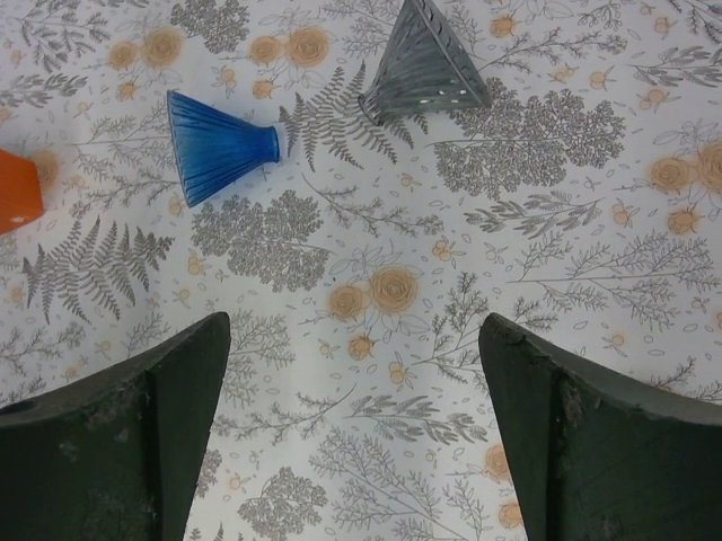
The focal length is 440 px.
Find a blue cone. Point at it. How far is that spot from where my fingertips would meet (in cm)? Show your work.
Where the fingertips would meet: pixel (352, 324), depth: about 14.9 cm
Blue cone: pixel (219, 147), depth: about 36.0 cm
Forward = object depth - fingertip depth = 36.0 - 14.9 = 21.1 cm
Right of the fingertips: about -11.2 cm
Down from the fingertips: about -12.0 cm
Total distance = sqrt(forward^2 + right^2 + down^2) = sqrt(21.1^2 + (-11.2)^2 + (-12.0)^2) = 26.7 cm
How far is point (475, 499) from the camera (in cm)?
34.2
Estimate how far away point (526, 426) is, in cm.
11.0
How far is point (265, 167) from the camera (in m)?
0.40
